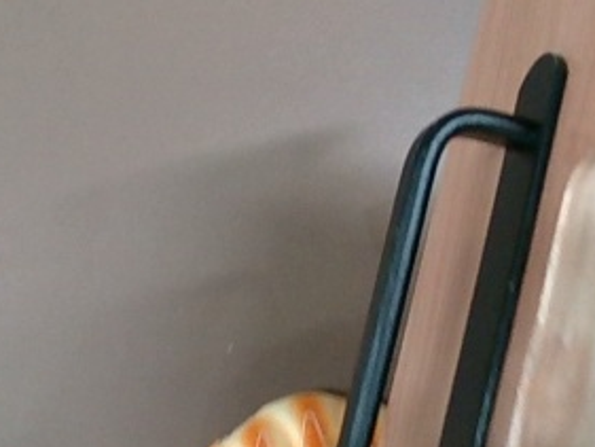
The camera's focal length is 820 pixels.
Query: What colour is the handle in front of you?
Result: The handle is black.
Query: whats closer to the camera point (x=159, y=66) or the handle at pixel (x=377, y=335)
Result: That would be the handle at pixel (x=377, y=335).
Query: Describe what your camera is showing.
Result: A black bar handle on a black backing plate is fixed to a wood-look panel, with a plain grey surface to the left, part of a rounded cream-and-orange object at the bottom, and a pale blurry object at the right edge.
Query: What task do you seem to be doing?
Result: I may be reaching for the handle, perhaps to open or close something, but a single photo doesn't make the task certain.
